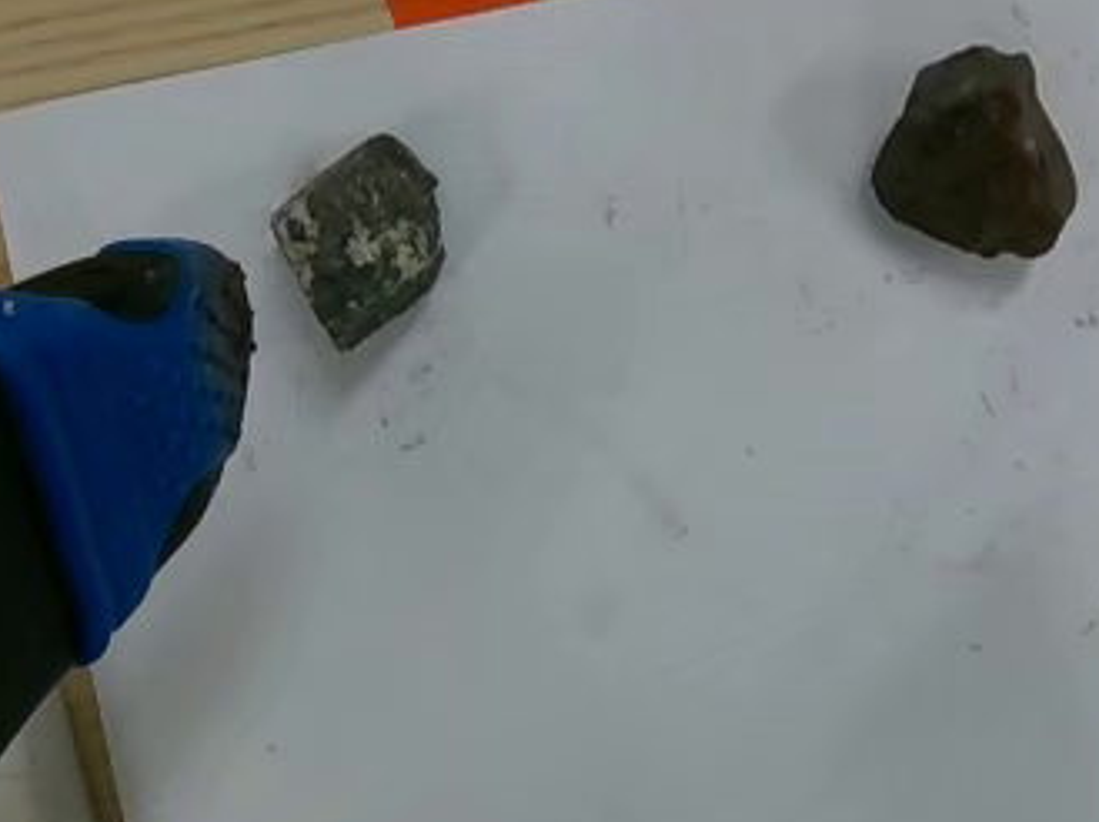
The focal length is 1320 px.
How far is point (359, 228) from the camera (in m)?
0.157
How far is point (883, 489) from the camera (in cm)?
18.2
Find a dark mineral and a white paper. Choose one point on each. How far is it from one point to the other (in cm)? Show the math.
Dark mineral: at (977, 175), depth: about 16.6 cm
White paper: at (790, 643), depth: about 18.1 cm
Offset across the image: about 6.7 cm
Depth offset = 18.1 - 16.6 = 1.5 cm
Distance = sqrt(offset across the image^2 + depth offset^2) = sqrt(6.7^2 + 1.5^2) = 6.9 cm
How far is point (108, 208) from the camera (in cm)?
17.8
